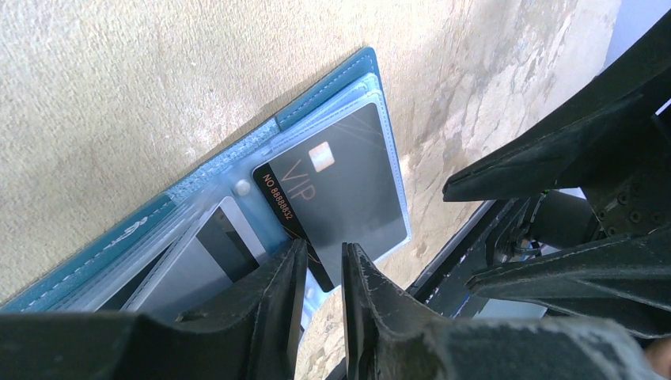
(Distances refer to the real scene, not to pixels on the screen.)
Distance, point x=550, y=81 to point x=606, y=268? Tell me briefly.
Close to 283 mm.

Give me the depth of point x=646, y=218. Tell me briefly.
It's 151 mm away.

Length of the straight line joining point x=646, y=218 and point x=368, y=122? Tell me briefly.
Best guess: 133 mm.

Could you figure out which of point x=513, y=130 and point x=610, y=242 is farther away? Tell me briefly.
Looks like point x=513, y=130.

